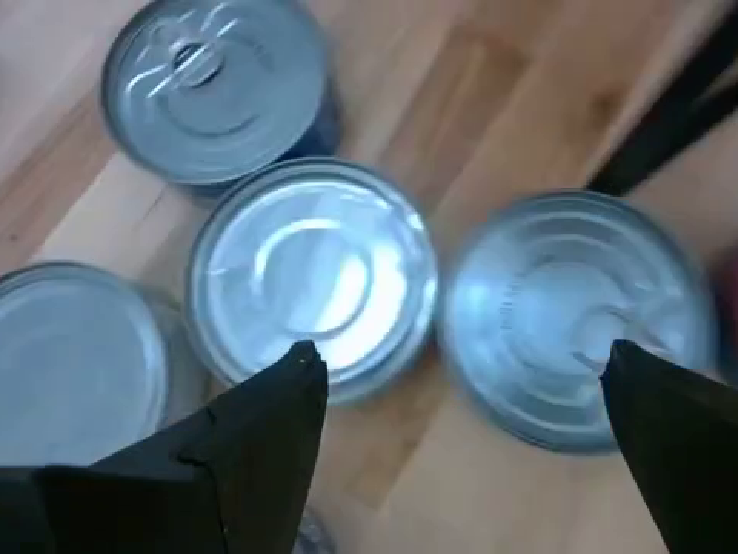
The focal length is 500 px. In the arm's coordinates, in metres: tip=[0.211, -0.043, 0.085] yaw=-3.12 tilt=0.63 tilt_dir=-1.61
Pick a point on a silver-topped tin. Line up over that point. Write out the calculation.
Silver-topped tin: at (312, 270)
Spot straight below the gripper: (437, 393)
Offset right in the picture ≈ -0.044 m
Offset up in the picture ≈ 0.040 m
Picture right, in the arm's axes = (cos(yaw), sin(yaw)) = (cos(-3.12), sin(-3.12)) = (-1.000, -0.022)
Picture up, in the arm's axes = (-sin(yaw), cos(yaw)) = (0.022, -1.000)
Move = offset right × picture right + offset up × picture up = -0.044 × (-1.000, -0.022) + 0.040 × (0.022, -1.000) = (0.045, -0.039) m
New position = tip + move = (0.211, -0.043) + (0.045, -0.039) = (0.256, -0.082) m
Length of the move = √(0.045² + (-0.039)²) = 0.060 m
Lined up already (within 0.02 m)? 0.060 ≥ 0.02, so no
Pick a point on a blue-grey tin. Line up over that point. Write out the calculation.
Blue-grey tin: at (220, 106)
Spot straight below the gripper: (437, 393)
Offset right in the picture ≈ -0.082 m
Offset up in the picture ≈ 0.104 m
Picture right, in the arm's axes = (cos(yaw), sin(yaw)) = (cos(-3.12), sin(-3.12)) = (-1.000, -0.022)
Picture up, in the arm's axes = (-sin(yaw), cos(yaw)) = (0.022, -1.000)
Move = offset right × picture right + offset up × picture up = -0.082 × (-1.000, -0.022) + 0.104 × (0.022, -1.000) = (0.084, -0.102) m
New position = tip + move = (0.211, -0.043) + (0.084, -0.102) = (0.295, -0.145) m
Length of the move = √(0.084² + (-0.102)²) = 0.132 m
Lined up already (within 0.02 m)? 0.132 ≥ 0.02, so no
